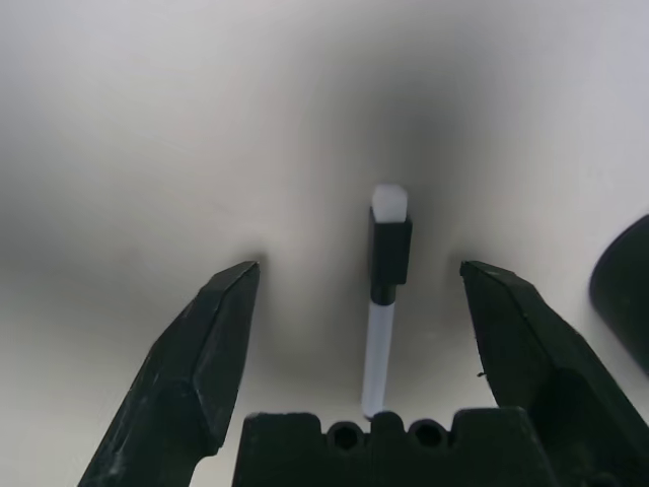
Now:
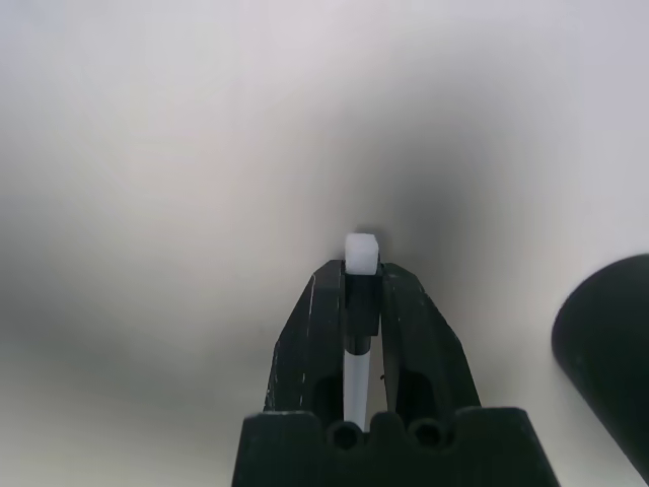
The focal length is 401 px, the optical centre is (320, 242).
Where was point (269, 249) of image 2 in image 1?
[306, 151]
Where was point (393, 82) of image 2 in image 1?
out of view
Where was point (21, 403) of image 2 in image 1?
[19, 316]
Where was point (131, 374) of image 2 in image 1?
[140, 290]
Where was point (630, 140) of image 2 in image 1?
out of view
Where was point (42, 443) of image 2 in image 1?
[44, 358]
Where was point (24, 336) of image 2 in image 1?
[17, 243]
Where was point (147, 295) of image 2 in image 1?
[160, 201]
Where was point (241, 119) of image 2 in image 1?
out of view
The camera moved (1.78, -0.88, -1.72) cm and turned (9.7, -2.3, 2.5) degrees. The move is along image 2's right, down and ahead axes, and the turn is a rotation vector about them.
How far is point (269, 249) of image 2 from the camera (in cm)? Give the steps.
In image 1: (306, 151)
Lens distortion: small
Without the rotation = (306, 151) rotated by (-9.7, 2.3, -2.5) degrees = (320, 221)
Shift in x = 320 − 269 = 51 px
Pixels from centre = 320 − 320 = 0 px
Depth = (focal length × move right − pixels from centre × move ahead) ÷ shift = (401 × 1.78 − 0 × (-1.72)) ÷ 51 = (713.78 − 0) ÷ 51 = 713.78 ÷ 51 = 14.0 cm
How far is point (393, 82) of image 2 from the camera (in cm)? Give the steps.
In image 1: out of view, so can't triangulate
Estimated depth ≈ 11.8 cm
